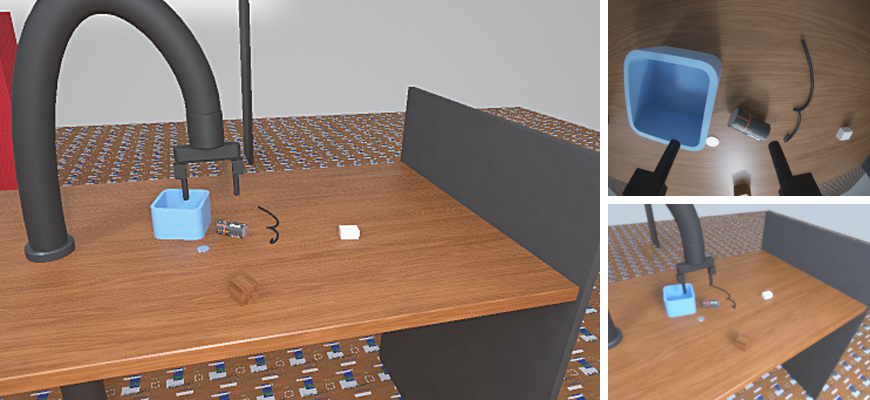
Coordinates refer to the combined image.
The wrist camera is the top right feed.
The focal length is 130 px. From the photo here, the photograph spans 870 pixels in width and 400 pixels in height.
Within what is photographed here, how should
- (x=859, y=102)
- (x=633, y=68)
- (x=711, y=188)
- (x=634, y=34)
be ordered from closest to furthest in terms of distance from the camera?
(x=633, y=68) → (x=634, y=34) → (x=859, y=102) → (x=711, y=188)

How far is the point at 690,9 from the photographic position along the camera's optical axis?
145 mm

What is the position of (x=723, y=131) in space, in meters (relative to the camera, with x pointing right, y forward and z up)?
(-0.027, 0.228, -0.060)

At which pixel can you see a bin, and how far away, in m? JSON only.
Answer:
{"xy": [671, 94], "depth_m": 0.190}

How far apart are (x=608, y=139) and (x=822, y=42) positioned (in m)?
0.546

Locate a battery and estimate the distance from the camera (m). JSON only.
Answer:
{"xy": [749, 124], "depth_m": 0.187}

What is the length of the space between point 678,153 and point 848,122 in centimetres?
41.0

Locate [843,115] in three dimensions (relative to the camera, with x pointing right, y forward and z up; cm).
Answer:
(24.2, 23.8, -3.9)

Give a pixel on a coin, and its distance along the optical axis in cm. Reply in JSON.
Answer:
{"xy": [712, 141], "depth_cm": 23.3}

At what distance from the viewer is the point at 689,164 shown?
261 millimetres

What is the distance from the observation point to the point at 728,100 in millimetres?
204

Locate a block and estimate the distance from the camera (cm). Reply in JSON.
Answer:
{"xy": [742, 190], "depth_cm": 28.6}

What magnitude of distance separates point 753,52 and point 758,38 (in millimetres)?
22

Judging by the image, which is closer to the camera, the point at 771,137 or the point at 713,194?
the point at 771,137

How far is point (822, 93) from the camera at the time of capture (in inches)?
8.30

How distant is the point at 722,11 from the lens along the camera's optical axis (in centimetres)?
15.1

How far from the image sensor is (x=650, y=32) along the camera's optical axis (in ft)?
0.495

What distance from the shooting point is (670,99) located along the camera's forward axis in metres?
0.193

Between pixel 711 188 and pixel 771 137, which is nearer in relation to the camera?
pixel 771 137

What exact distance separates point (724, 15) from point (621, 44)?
18.4cm

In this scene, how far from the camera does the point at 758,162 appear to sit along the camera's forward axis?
0.269m
